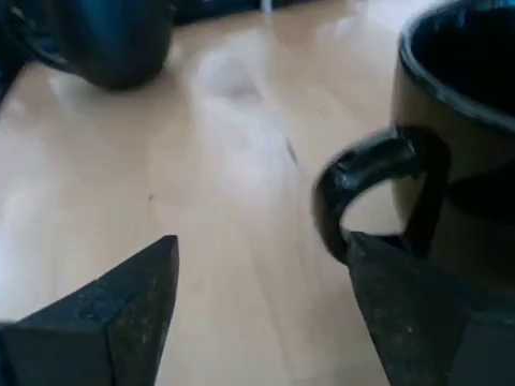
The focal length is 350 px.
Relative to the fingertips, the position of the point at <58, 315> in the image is lower.
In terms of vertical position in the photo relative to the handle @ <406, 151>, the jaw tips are further down.
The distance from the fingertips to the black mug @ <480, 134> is 66 mm.
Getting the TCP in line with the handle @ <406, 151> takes 44 mm to the right and 30 mm up.
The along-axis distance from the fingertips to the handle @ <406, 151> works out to 9 mm.
